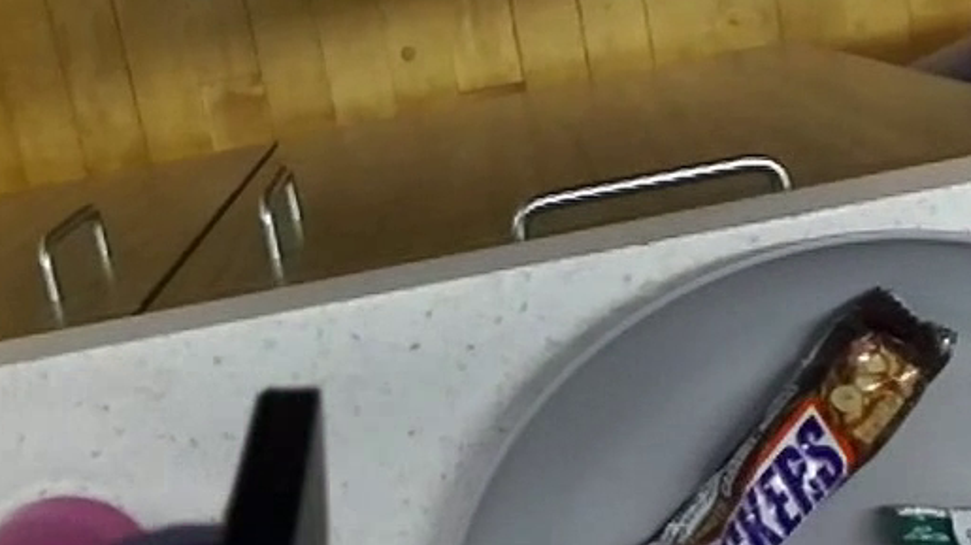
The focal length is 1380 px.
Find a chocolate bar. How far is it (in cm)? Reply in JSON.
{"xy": [847, 396], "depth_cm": 38.3}
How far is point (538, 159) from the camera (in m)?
0.75
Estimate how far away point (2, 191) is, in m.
1.27
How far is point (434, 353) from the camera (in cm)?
40.9
